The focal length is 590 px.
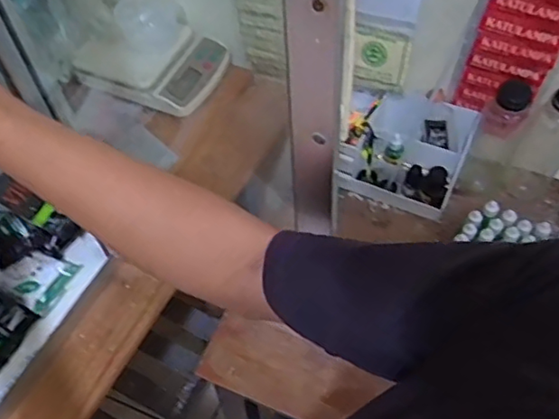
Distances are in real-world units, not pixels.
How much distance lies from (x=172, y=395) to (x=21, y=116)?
0.893m

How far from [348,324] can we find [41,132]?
8.63 inches

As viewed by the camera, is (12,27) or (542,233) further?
(542,233)

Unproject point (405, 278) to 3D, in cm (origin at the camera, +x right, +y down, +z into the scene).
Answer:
(7.3, 4.0, 34.7)

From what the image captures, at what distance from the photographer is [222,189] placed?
90.4 cm

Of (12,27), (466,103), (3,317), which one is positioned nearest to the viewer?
(12,27)

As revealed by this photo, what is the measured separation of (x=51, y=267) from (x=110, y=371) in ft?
0.457

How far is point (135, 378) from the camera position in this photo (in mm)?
1121

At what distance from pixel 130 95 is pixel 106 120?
71 millimetres

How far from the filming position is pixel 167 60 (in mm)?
891

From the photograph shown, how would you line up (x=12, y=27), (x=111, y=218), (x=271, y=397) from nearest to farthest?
(x=111, y=218) → (x=12, y=27) → (x=271, y=397)

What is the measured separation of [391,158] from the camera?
34.94 inches

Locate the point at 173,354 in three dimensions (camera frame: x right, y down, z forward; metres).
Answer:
(-0.205, 0.281, 1.139)

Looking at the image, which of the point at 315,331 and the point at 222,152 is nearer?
the point at 315,331

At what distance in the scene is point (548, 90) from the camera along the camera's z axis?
0.777m

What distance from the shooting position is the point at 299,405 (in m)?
0.742

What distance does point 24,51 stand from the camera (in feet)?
1.483

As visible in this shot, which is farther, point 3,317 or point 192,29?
point 192,29

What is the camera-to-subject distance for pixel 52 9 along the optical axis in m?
0.845

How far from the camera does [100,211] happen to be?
0.375 metres

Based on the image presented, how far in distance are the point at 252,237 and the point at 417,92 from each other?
548mm

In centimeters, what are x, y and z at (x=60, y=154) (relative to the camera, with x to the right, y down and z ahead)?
(-13.2, -3.3, 35.3)

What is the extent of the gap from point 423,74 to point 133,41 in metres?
0.431
